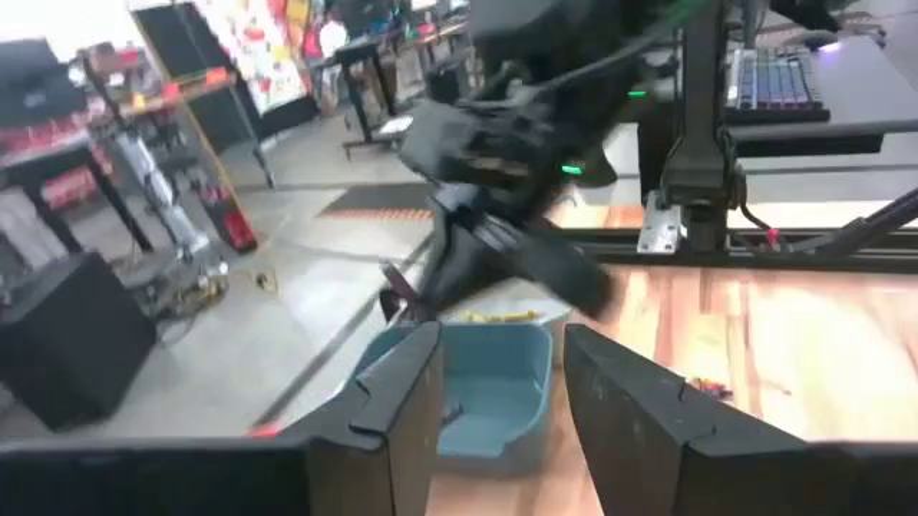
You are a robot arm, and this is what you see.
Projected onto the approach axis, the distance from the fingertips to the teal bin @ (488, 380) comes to 35.4 cm.
